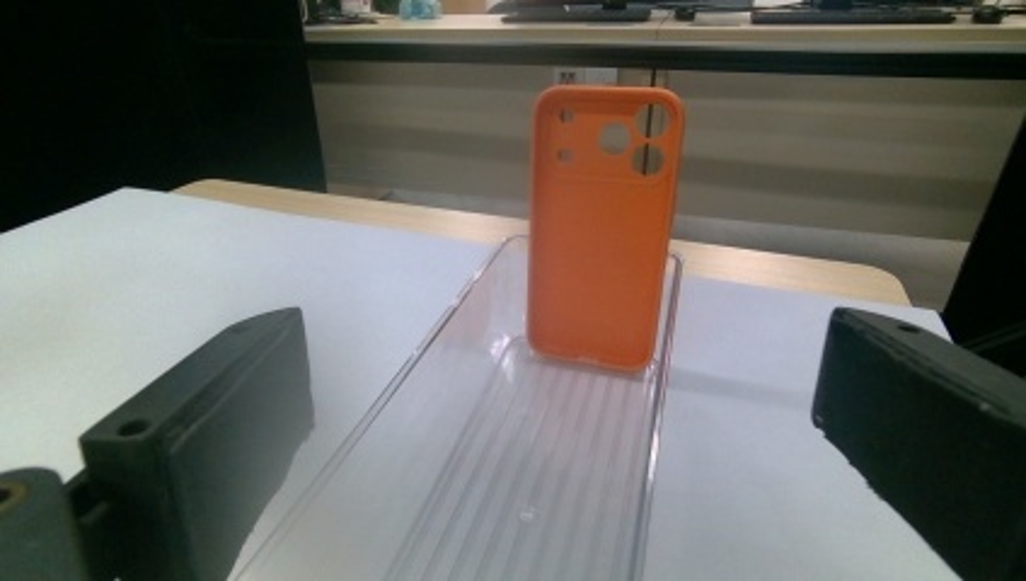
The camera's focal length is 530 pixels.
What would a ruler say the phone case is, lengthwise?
15 centimeters
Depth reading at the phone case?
28 centimeters
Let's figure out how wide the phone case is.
7 centimeters
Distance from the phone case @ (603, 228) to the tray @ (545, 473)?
13 centimeters
